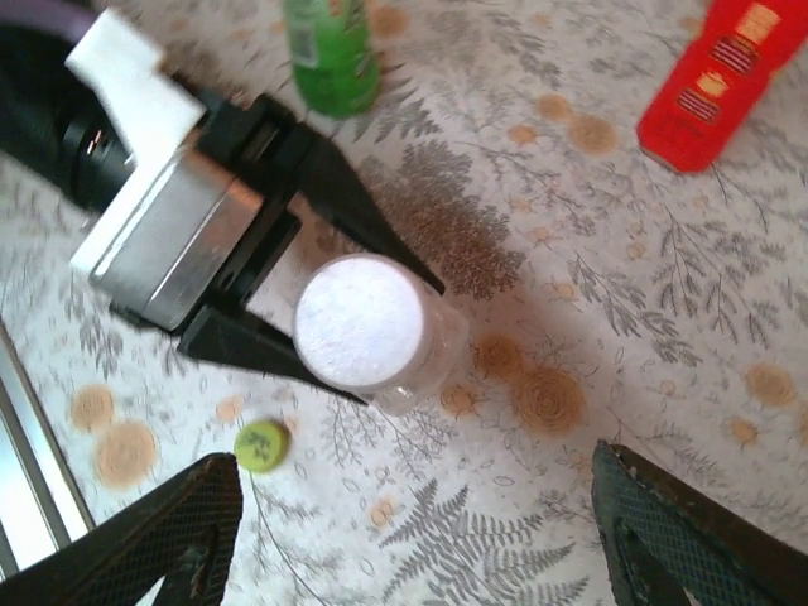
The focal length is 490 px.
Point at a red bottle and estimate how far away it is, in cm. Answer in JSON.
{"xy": [748, 41], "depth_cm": 27.9}
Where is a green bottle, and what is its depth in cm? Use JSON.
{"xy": [335, 63], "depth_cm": 35.3}
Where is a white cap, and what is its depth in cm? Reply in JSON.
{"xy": [362, 331], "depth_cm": 13.5}
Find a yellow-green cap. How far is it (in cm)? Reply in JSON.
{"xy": [261, 442], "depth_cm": 29.2}
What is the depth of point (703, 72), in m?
0.31
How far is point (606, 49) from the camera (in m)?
0.43
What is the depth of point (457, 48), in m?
0.43
